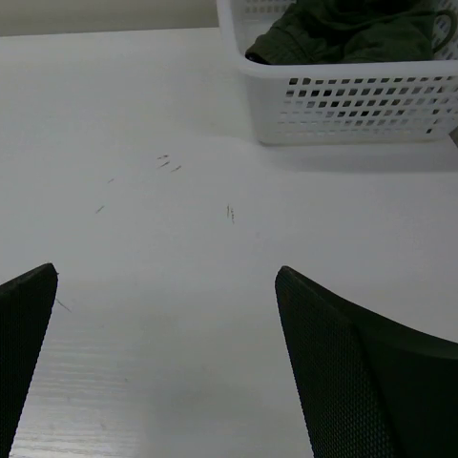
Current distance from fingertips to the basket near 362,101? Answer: The gap is 0.276 m.
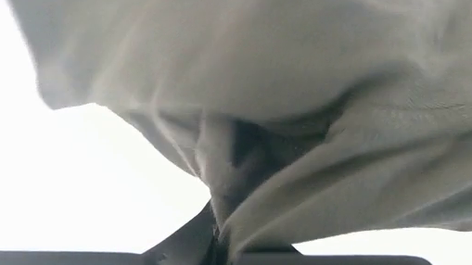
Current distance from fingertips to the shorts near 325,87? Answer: The gap is 0.058 m.
